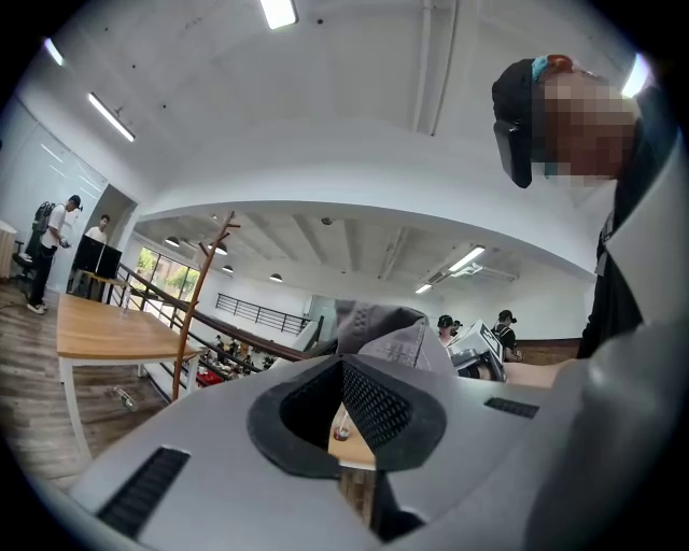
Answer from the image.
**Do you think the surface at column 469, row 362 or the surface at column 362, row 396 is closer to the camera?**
the surface at column 362, row 396

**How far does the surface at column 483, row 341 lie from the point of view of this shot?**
0.243 m

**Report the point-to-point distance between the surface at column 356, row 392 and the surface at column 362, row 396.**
0.005 m

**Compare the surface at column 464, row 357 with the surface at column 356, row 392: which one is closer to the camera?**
the surface at column 356, row 392

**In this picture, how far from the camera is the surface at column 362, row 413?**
0.080 m

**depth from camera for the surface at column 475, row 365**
0.237 m

